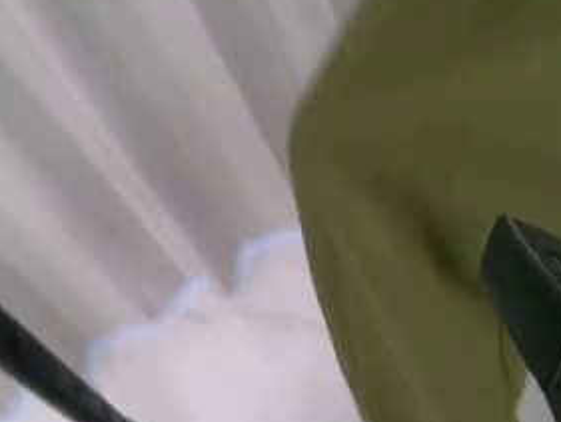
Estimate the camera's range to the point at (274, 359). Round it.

Around 51 inches.

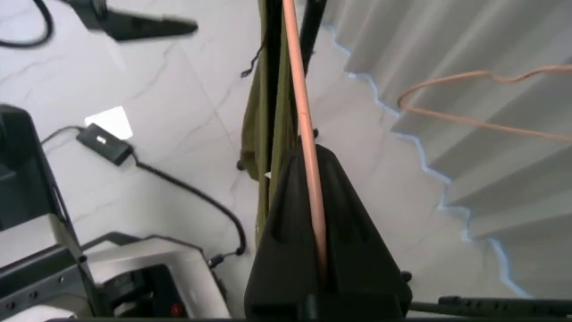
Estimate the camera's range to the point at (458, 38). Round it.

Around 41 inches.

